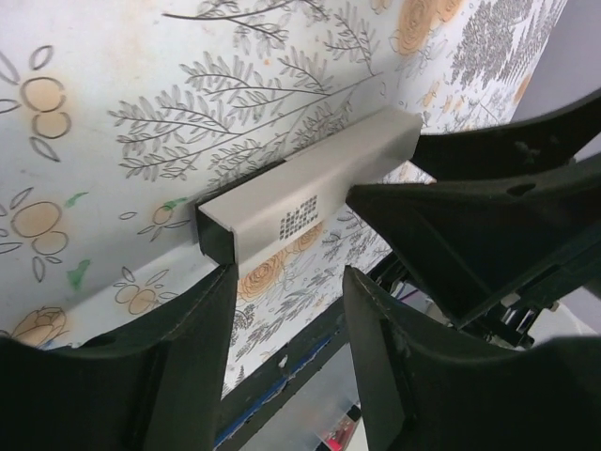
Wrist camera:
Taking depth into account, the surface at <489, 245> and the surface at <519, 256> are 12 mm apart.
Between the surface at <489, 245> and the surface at <419, 351>, the one lying at greater depth is the surface at <489, 245>.
The surface at <420, 34> sits 219 mm from the camera.
The depth of the surface at <214, 180> is 154 mm.
The estimated depth of the surface at <424, 275> from the camera is 176 mm.
The distance separating the surface at <420, 34> and the surface at <424, 275> is roughly 146 mm.
